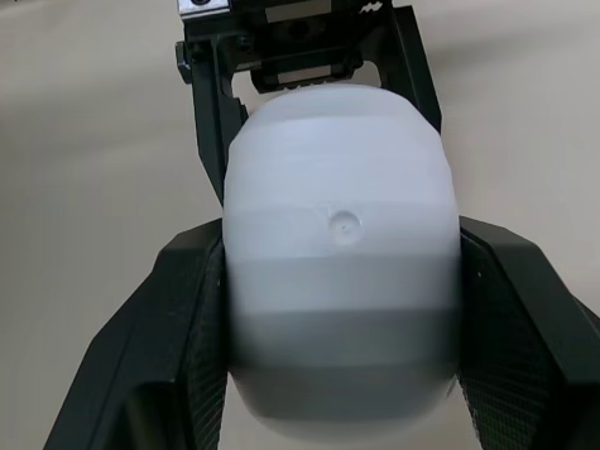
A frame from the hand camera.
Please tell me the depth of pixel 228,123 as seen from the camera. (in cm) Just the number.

14

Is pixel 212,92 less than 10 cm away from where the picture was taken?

no

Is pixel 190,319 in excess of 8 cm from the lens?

no

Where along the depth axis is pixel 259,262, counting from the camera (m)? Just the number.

0.08

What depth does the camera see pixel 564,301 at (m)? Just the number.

0.07

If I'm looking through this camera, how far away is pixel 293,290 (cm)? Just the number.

7

